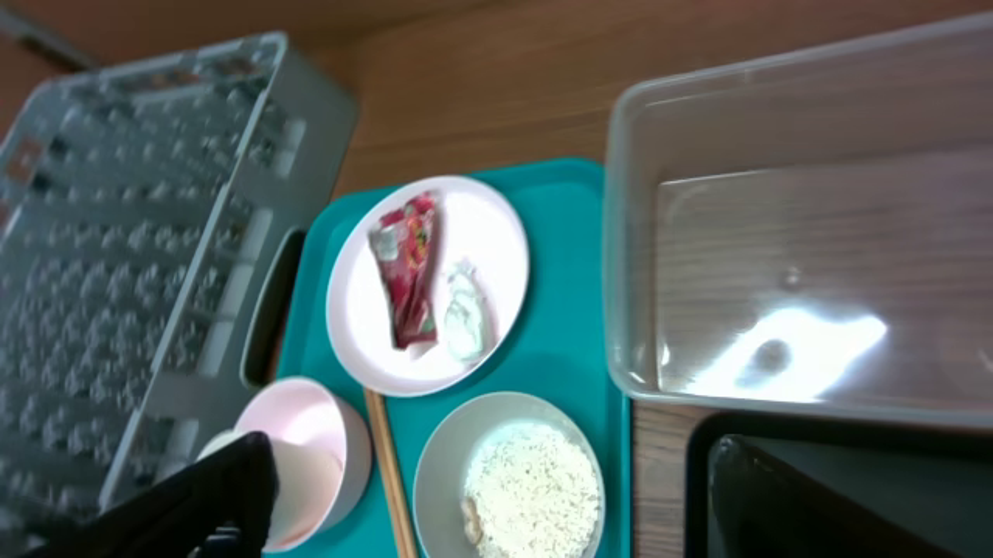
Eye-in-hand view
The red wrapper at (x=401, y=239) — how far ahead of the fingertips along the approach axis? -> 33.4cm
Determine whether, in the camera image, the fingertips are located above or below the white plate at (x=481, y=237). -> below
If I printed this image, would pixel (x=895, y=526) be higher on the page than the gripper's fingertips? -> no
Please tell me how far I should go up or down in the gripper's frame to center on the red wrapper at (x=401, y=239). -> 7.9cm down
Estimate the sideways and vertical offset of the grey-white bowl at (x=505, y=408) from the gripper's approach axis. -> 0.7cm to the right / 14.3cm down
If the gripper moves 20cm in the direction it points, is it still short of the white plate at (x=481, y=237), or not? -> yes
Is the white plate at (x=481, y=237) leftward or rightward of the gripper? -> left
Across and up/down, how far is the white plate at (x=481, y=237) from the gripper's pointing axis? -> 1.1cm to the left / 7.1cm down
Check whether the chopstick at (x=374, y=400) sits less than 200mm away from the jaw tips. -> no
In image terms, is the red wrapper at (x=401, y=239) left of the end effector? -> yes
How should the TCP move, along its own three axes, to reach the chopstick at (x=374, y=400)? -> 9.6cm to the left / 18.6cm down / 25.2cm forward
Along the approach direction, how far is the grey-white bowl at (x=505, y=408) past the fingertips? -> 19.2cm
